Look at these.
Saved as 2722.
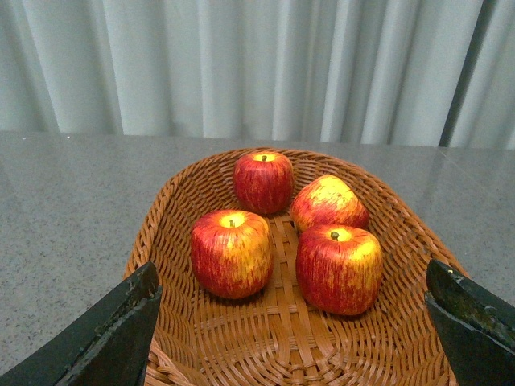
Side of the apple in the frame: right.
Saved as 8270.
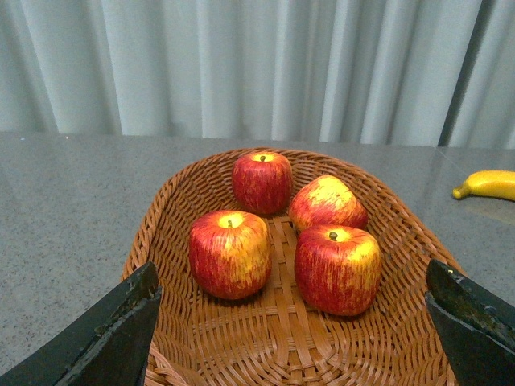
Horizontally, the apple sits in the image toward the right.
